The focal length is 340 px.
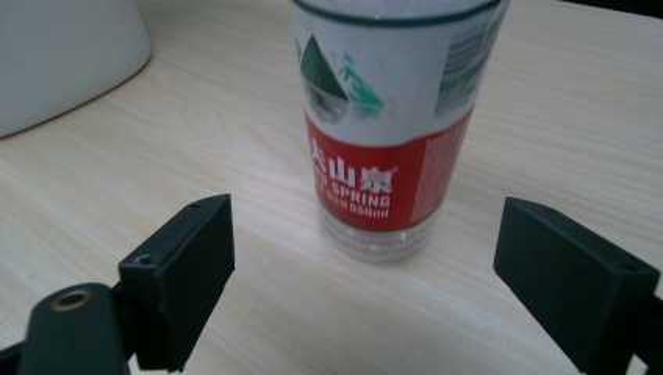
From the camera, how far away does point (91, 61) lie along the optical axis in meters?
0.25

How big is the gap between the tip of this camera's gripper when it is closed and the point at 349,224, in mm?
37

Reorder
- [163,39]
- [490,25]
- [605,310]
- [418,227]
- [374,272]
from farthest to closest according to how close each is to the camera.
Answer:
[163,39]
[374,272]
[418,227]
[490,25]
[605,310]

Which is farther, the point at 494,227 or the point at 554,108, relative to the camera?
the point at 554,108

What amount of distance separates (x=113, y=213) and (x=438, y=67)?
7.65 inches

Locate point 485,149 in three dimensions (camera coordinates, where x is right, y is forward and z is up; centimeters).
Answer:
(10.3, 22.6, 2.5)

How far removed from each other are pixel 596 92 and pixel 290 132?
23.9 centimetres

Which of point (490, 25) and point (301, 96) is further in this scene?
point (301, 96)

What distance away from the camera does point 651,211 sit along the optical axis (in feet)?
0.63

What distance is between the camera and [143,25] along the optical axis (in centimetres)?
28.7

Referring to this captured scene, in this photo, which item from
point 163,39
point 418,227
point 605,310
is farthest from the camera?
point 163,39

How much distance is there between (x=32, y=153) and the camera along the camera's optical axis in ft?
0.75

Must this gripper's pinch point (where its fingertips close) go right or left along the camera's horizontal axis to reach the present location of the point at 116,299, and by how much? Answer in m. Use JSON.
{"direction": "left", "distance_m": 0.049}

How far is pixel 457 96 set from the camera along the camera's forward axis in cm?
9.9

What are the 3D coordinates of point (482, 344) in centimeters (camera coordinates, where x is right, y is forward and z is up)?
(6.7, 15.0, -7.0)

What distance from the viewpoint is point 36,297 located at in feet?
0.54

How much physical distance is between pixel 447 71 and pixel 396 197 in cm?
5.2

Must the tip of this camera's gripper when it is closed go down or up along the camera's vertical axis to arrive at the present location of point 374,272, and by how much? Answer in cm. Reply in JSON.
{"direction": "down", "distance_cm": 3.7}

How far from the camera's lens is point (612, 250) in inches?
2.69

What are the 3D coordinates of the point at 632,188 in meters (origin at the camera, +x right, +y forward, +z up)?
(0.182, 0.204, -0.001)

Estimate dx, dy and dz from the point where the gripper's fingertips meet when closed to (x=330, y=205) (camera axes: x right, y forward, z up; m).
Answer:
(-0.009, 0.035, -0.001)

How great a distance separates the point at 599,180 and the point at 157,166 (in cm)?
27.9

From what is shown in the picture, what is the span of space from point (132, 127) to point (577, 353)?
272mm

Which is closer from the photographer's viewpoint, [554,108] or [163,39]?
[554,108]

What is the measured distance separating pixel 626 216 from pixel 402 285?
0.14 metres

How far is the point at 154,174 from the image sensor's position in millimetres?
215

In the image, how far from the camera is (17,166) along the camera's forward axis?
221 mm
